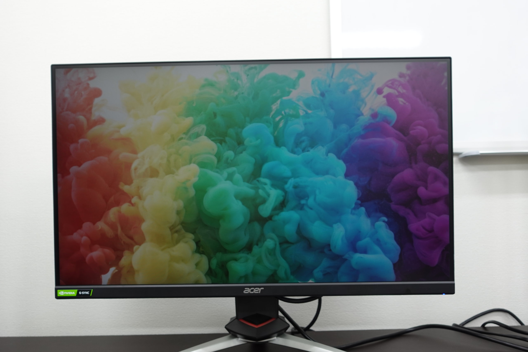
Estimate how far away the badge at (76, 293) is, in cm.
69.3
